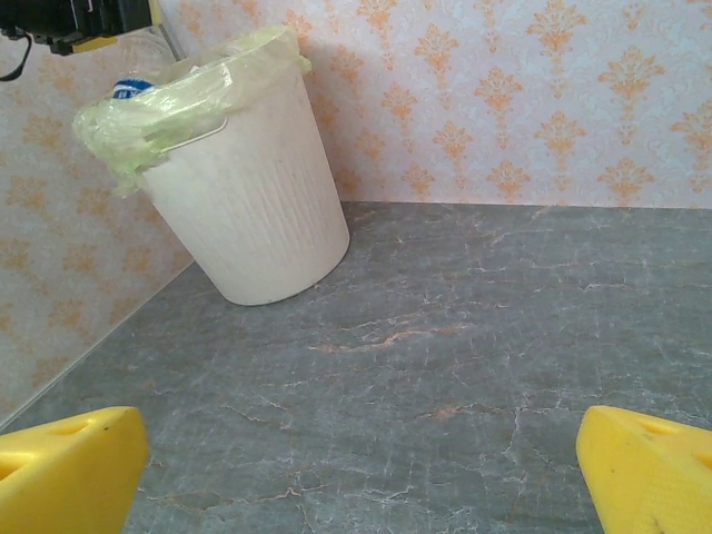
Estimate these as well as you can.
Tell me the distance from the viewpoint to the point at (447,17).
Close to 51.6 cm.

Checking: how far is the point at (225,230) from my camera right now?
Roughly 52.5 cm.

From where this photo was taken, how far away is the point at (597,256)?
Somewhere near 48.3 cm.

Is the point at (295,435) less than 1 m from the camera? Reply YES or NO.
YES.

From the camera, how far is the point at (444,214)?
The point at (444,214) sits about 64.9 cm away.

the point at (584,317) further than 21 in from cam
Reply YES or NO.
NO.

